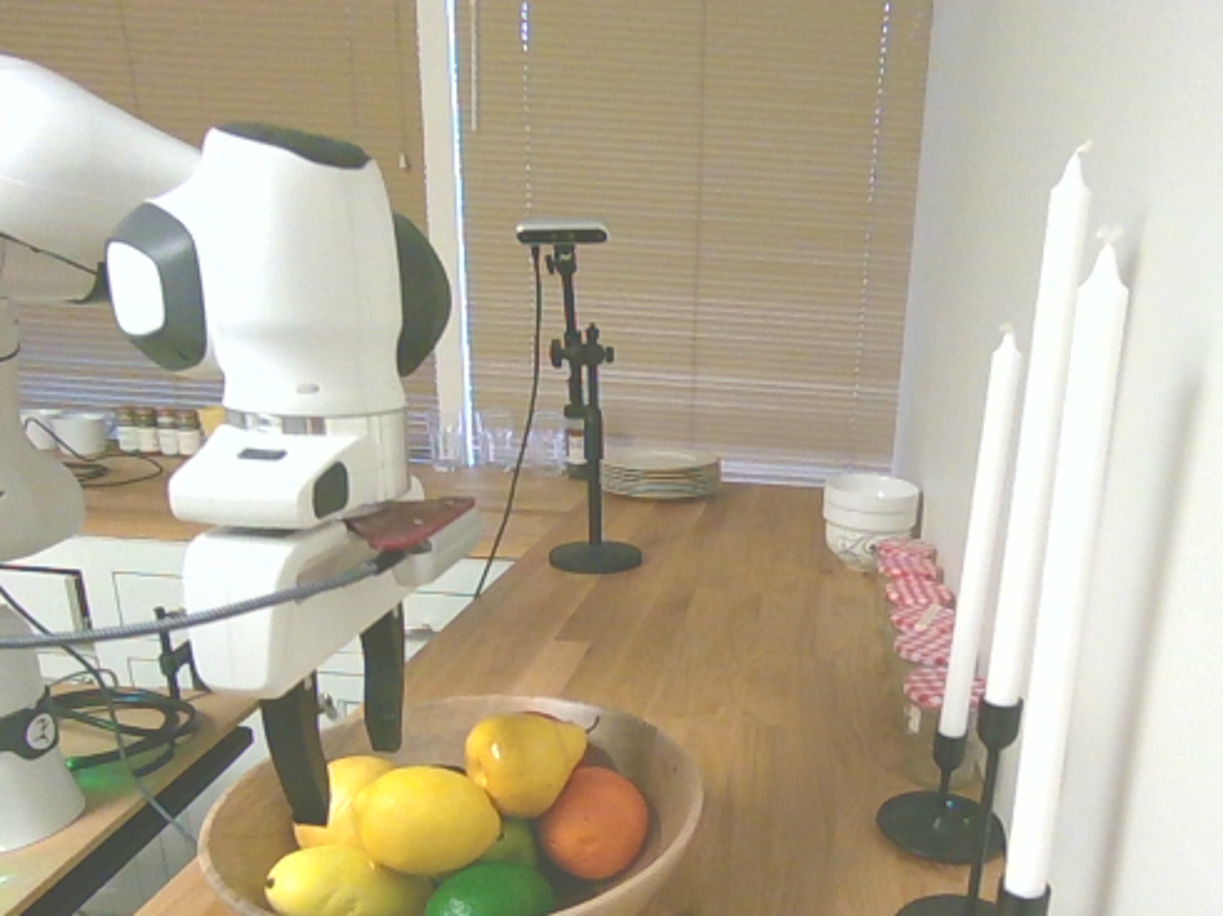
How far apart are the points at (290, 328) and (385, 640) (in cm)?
20.1
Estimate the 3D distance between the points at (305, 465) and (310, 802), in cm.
18.7
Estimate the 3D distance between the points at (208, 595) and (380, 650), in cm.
15.8
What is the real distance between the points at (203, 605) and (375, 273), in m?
0.175
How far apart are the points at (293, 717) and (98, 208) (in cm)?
38.1
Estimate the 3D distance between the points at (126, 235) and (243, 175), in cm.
9.1
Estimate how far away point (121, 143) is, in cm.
61.8
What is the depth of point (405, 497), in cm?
57.8
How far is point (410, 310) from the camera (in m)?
0.574
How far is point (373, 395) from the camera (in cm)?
48.2
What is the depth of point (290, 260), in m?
0.443
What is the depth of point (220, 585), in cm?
43.5
